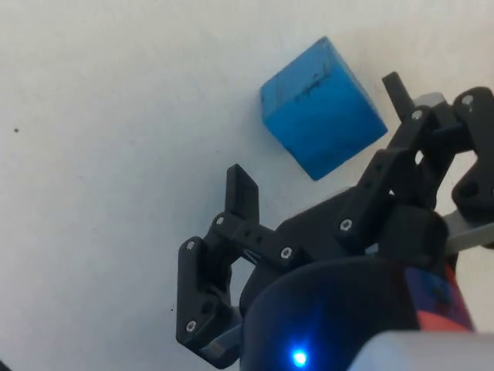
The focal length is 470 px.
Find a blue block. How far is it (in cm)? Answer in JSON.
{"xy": [318, 110], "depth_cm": 24.0}
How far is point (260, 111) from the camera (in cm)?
29.7
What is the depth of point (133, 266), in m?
0.37
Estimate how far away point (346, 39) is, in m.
0.27
